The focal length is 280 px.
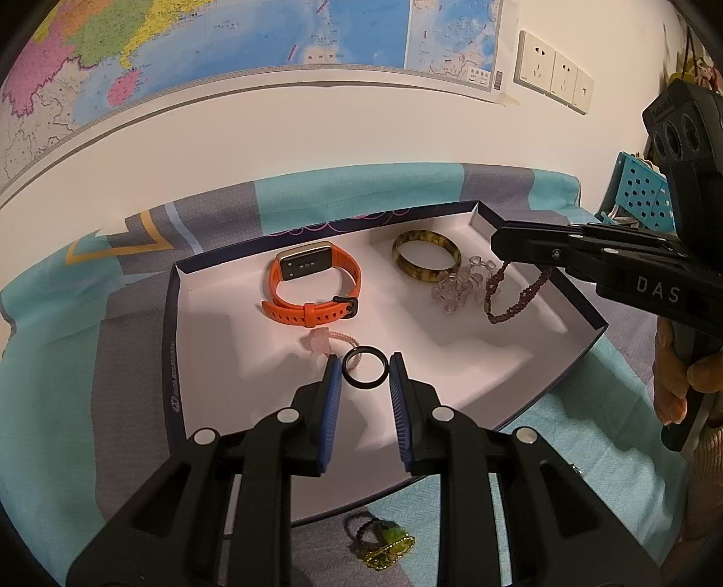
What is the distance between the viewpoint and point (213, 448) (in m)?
0.059

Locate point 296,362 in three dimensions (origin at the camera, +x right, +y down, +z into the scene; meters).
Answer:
(-0.041, 0.044, 0.162)

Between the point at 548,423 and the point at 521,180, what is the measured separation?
1.234 ft

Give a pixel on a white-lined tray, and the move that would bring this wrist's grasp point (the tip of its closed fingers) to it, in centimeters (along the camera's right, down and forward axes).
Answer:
(181,343), offset (-11.8, 0.0, 2.1)

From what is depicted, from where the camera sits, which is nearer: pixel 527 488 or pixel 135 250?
pixel 527 488

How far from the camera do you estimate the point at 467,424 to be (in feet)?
0.232

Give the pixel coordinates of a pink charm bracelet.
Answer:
[321,339]

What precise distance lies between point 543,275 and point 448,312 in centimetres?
8.0

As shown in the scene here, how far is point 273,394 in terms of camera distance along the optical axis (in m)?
0.147

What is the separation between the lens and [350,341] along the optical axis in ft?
0.573

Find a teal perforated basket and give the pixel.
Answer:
[637, 194]

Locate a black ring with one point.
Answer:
[364,386]

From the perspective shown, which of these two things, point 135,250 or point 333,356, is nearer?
point 333,356

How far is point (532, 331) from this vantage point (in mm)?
191

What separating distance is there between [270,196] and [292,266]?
9.5 centimetres

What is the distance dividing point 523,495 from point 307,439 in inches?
2.41

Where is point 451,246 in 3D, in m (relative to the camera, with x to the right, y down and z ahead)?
(0.081, -0.041, 0.244)

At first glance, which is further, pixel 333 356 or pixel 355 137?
pixel 355 137

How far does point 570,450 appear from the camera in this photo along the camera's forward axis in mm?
122

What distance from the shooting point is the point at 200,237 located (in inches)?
9.50

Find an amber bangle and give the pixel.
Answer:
(427, 255)

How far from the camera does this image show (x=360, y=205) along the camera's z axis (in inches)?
11.57

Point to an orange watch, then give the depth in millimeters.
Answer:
(312, 289), 205 millimeters
